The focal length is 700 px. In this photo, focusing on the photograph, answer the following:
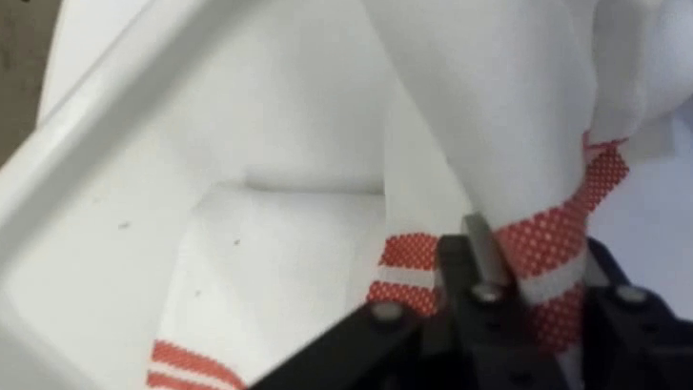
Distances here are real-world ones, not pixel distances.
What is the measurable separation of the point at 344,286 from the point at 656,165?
10.8 cm

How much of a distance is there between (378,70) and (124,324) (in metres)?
0.142

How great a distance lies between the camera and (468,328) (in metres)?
0.118

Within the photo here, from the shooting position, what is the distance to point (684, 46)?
0.550 feet

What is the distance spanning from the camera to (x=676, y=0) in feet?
0.527

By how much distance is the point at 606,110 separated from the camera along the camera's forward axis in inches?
6.63

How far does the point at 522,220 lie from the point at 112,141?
16.8cm

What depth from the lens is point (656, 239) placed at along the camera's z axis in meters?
0.215

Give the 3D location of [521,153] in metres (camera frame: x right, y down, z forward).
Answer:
(0.034, -0.008, 0.134)

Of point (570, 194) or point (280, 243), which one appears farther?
point (280, 243)

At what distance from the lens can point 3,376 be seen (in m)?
0.278

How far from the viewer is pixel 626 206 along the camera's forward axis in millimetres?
212

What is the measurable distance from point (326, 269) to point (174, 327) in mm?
69

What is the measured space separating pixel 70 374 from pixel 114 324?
3.1 cm

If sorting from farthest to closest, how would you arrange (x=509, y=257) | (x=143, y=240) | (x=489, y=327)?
(x=143, y=240)
(x=509, y=257)
(x=489, y=327)

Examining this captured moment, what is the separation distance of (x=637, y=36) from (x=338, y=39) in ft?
0.348

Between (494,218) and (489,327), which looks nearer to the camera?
(489,327)

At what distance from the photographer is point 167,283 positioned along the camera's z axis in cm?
27.1

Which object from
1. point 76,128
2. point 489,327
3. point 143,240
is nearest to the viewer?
point 489,327

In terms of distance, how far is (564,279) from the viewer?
13.4 centimetres

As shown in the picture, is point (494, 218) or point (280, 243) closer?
point (494, 218)

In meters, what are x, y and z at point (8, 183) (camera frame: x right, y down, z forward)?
(-0.113, -0.004, 0.242)

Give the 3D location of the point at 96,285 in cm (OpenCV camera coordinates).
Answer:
(-9.6, 3.5, 27.7)
